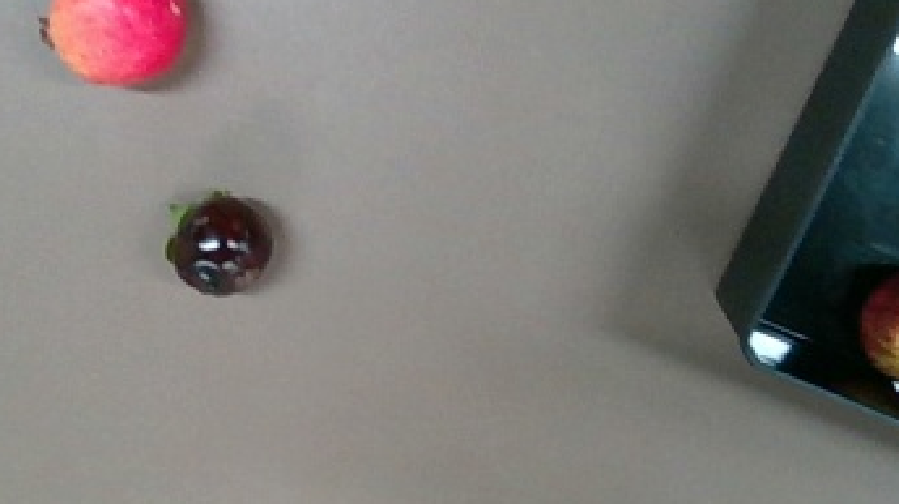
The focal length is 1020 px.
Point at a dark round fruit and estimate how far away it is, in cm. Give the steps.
Location: (220, 246)
Edge pixels: (180, 225), (266, 268)
Apparent span = √((266 - 180)² + (268 - 225)²) = 96 px
Physical span ≈ 5.8 cm
Distance = focal length × physical span / apparent span = 1020 × 5.8 / 96 = 61.6 cm
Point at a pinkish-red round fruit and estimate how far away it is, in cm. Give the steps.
Location: (116, 24)
Edge pixels: (43, 22), (186, 22)
Apparent span = 186 - 43 = 143 px
Physical span ≈ 8.2 cm
Distance = focal length × physical span / apparent span = 1020 × 8.2 / 143 = 58.5 cm
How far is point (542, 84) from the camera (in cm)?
60.6
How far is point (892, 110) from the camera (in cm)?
58.2
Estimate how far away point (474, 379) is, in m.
0.639
